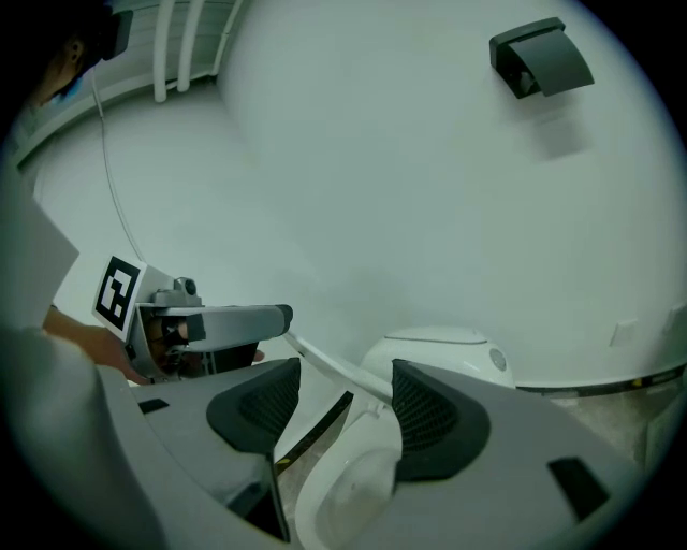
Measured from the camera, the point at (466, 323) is 49.6 cm away.
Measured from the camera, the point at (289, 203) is 84.3 cm away.
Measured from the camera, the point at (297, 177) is 69.2 cm away.
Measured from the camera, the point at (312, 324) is 89.5 cm away.
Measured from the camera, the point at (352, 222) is 62.6 cm away.
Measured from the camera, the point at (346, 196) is 57.8 cm away.
